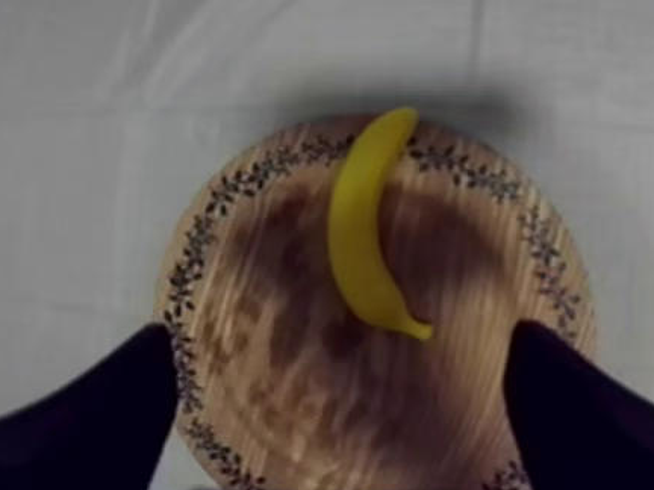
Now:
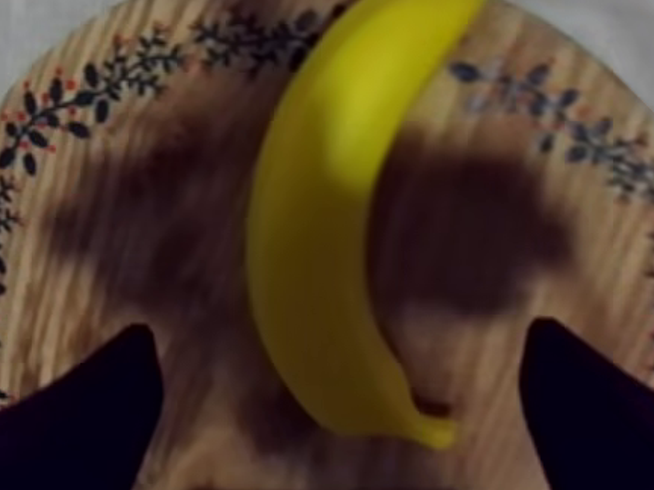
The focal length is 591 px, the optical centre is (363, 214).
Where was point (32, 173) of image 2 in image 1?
[224, 214]
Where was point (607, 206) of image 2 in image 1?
[492, 207]
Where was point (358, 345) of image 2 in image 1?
[375, 269]
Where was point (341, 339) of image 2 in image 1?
[367, 265]
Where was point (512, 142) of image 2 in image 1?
[441, 183]
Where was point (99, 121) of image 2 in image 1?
[259, 189]
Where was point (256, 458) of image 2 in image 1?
[332, 364]
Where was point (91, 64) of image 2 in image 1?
[255, 163]
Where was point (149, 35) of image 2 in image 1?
[282, 149]
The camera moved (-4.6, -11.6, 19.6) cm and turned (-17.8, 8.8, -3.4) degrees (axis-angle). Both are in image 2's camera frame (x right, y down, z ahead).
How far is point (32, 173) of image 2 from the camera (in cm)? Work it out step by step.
Match in image 1: (224, 214)
Lens distortion: too large to triangulate
Depth by eye ≈ 17.2 cm
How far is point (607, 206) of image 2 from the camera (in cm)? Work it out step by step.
Match in image 1: (492, 207)
Lens distortion: too large to triangulate
Depth by eye ≈ 17.0 cm
